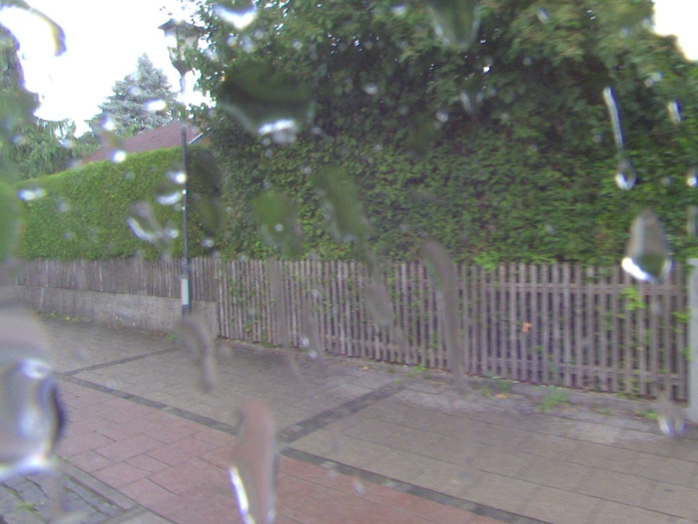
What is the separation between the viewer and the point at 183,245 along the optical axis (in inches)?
320

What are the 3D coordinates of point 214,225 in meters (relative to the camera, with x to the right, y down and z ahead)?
(-1.89, -0.50, 8.15)

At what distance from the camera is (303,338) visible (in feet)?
21.3

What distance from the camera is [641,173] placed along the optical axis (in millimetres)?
4121

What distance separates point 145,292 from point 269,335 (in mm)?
3031

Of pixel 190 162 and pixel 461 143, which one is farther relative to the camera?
pixel 190 162

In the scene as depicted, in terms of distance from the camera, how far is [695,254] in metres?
3.79

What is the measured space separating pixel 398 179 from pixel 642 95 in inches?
91.8

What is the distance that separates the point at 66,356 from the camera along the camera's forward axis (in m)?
7.30

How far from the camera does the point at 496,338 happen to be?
5646 mm

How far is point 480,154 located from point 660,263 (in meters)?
1.78

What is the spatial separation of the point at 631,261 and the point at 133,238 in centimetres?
728

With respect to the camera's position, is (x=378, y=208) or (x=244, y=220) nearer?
(x=378, y=208)

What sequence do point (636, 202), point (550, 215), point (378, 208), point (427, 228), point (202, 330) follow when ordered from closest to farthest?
1. point (636, 202)
2. point (550, 215)
3. point (427, 228)
4. point (378, 208)
5. point (202, 330)

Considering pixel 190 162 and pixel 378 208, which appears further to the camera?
pixel 190 162

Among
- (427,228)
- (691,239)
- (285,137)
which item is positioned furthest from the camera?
(285,137)

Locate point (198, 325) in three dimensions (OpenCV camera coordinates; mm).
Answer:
(-2023, 827, 7906)

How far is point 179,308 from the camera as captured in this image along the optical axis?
8.25 metres

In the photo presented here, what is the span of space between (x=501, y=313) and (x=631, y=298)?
3.79ft

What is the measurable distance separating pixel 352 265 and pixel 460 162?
1609 millimetres

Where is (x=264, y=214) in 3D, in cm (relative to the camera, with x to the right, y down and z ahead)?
(-109, -60, 746)

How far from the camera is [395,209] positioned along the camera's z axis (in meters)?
5.63

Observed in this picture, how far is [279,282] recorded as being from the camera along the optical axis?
669cm
